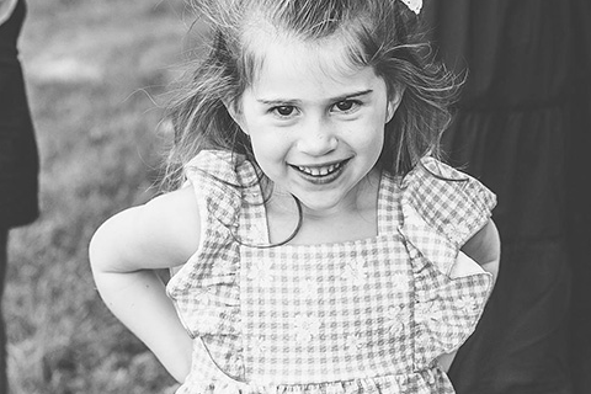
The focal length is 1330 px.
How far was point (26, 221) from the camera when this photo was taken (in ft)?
8.76

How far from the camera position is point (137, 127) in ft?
15.1

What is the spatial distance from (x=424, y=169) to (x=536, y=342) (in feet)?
2.15

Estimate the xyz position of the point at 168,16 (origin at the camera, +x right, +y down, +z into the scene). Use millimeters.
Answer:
(-563, -797, 5896)

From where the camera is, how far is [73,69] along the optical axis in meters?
5.22

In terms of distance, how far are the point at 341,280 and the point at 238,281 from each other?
0.14 metres

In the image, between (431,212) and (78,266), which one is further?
(78,266)

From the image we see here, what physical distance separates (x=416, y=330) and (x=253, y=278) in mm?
250

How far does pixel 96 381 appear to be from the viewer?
3277 mm

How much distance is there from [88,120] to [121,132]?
0.64 feet

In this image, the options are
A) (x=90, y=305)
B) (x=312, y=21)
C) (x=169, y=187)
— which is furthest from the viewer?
(x=90, y=305)

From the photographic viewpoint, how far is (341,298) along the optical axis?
1.87 metres

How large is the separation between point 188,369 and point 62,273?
171 cm

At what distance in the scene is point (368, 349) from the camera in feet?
6.16

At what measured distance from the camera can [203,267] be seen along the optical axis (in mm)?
1863

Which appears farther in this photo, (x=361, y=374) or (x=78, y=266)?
(x=78, y=266)

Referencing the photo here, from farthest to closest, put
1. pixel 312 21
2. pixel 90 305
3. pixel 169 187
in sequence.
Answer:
pixel 90 305, pixel 169 187, pixel 312 21

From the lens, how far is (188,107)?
196 cm

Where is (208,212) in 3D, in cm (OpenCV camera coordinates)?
(-12, 2, 187)

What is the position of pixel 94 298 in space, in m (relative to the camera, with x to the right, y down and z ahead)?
(-0.53, 0.27, 3.58)

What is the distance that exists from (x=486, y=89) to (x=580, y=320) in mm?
550

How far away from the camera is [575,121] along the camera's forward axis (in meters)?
2.51

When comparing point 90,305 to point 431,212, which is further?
point 90,305
